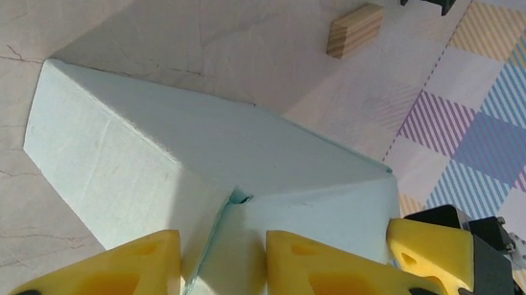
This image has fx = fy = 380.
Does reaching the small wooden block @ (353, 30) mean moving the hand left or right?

Right.

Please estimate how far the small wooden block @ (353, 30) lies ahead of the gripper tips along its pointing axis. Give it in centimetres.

22.4 centimetres.

